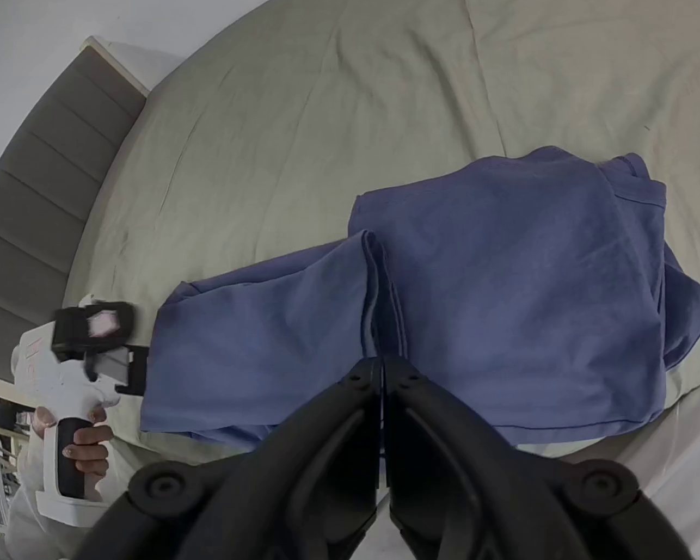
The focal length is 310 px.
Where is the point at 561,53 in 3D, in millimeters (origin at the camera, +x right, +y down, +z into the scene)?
(213, -223, 202)

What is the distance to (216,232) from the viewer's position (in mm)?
329

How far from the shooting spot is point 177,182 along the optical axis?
426 millimetres

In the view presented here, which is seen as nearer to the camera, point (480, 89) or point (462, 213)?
point (462, 213)

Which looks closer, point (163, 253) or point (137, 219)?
point (163, 253)

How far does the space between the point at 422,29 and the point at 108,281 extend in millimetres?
638

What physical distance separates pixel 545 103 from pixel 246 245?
0.31 metres

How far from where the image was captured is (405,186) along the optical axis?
223mm

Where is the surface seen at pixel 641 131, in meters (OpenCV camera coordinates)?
(0.234, -0.110, 0.151)

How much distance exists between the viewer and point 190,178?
1.338 feet

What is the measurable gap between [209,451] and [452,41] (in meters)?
0.50

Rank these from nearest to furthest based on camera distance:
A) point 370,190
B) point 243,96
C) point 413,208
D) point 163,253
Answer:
point 413,208
point 370,190
point 163,253
point 243,96

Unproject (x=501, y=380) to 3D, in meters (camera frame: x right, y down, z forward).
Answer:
(0.083, 0.059, 0.156)

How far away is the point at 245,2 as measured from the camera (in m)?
0.71

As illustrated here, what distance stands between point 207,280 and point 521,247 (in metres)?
0.28

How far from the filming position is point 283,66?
414 mm

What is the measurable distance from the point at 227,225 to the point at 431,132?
0.23m

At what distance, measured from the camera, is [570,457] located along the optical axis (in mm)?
135

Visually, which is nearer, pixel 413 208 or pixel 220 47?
pixel 413 208

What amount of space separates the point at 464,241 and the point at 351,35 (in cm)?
38.9

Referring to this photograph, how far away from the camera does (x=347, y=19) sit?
0.39 meters

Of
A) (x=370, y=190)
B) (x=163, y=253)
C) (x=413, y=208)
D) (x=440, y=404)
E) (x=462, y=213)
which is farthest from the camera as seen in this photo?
(x=163, y=253)

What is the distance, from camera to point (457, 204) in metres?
0.19
